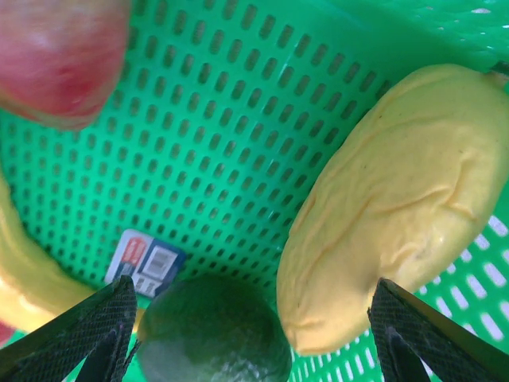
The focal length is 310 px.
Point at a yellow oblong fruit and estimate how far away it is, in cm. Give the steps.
Pixel: (382, 207)
Endpoints: (334, 153), (451, 262)
Size in pixels = sqrt((451 - 334)^2 + (262 - 153)^2) = 160 px
True size ≈ 5.0 cm
Distance from the camera = focal length * true size / size in pixels = 310 * 5.0 / 160 = 9.7 cm
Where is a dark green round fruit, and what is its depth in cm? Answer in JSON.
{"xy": [211, 330], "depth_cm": 13.5}
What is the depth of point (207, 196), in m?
0.141
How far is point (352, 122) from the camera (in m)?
0.115
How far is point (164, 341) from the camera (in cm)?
13.8
